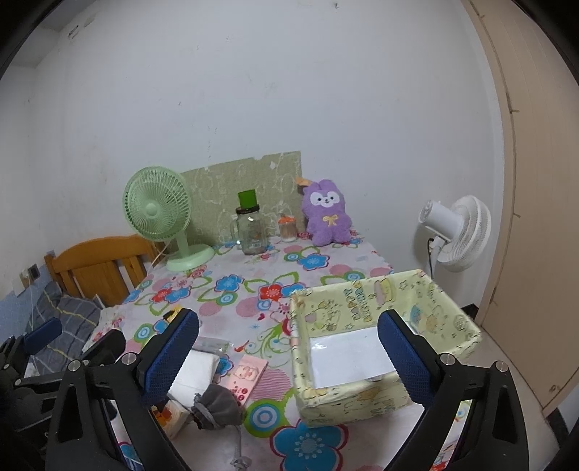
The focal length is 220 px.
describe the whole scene A table with a bright floral cloth stands in a room with plain pale walls, a wooden seat to the left and a beige door-like panel to the right. A patterned basket with a white inside sits near the front right, small packets and a grey item are at the front left, and a plush-looking purple item, a green-topped glass container and fans are further back. Black gripper parts show at the bottom of the frame.
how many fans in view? There are two fans.
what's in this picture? A black robot gripper reaches toward a table with a floral cloth, holding a basket, small packets and other household items.
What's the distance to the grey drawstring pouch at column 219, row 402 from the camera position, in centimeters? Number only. 20.0
